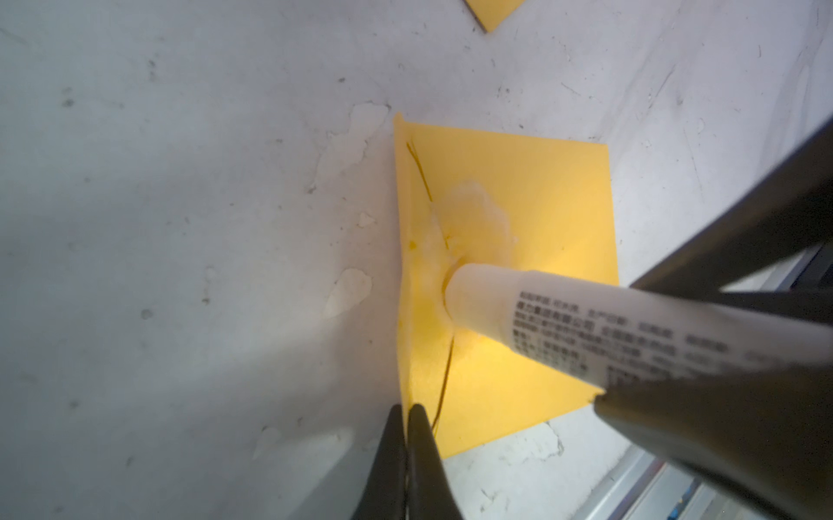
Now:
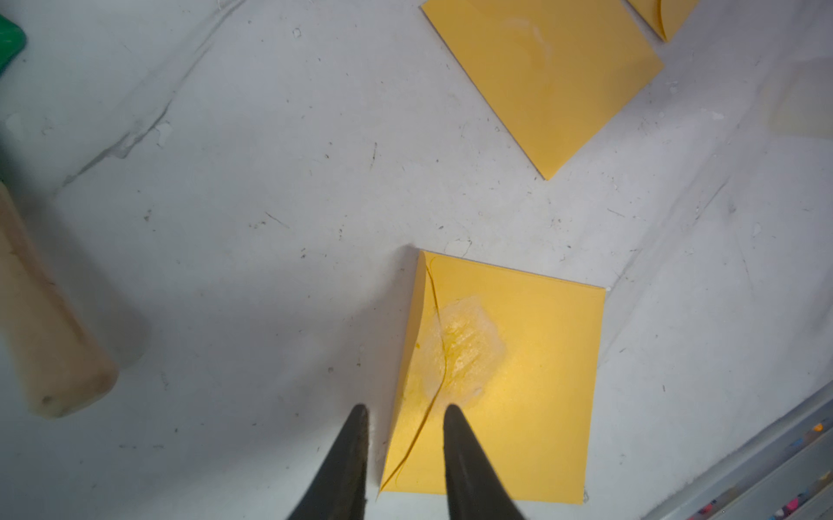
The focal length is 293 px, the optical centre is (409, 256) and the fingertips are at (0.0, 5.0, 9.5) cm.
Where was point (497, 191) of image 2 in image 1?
[424, 38]
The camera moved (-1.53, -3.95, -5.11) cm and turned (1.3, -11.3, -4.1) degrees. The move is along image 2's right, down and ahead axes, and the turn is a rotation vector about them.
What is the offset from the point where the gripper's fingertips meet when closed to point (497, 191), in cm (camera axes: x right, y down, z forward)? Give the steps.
Match in image 1: (424, 38)
Lens distortion: small
Corrected for the turn = (424, 38) rotated by (-1.3, 11.3, 4.1) degrees = (498, 44)
Disparity in y = 44 - 191 = -147 px
Pixels from centre = 44 - 256 = -212 px
Depth = (focal length · move down - pixels from centre · move ahead) / disparity = (293 · (-3.95) - (-212) · (-5.11)) / (-147) = (-1157.35 - 1083.32) / (-147) = -2240.67 / (-147) = 15.2 cm
Right of the camera ≈ 4.6 cm
Down from the camera ≈ -3.1 cm
Offset = (right, down, depth) - fingertips = (4.6, -3.1, 15.2) - (0.0, 5.0, 9.5) = (4.6, -8.1, 5.7) cm
Would the fingertips close on that exact spot? no
